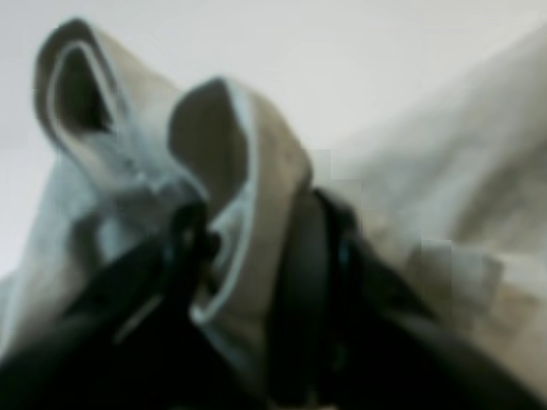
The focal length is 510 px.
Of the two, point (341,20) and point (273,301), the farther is point (341,20).
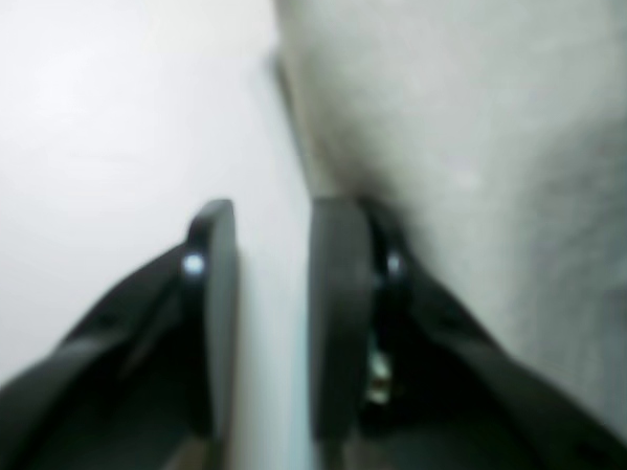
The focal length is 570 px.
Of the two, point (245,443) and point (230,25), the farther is point (230,25).
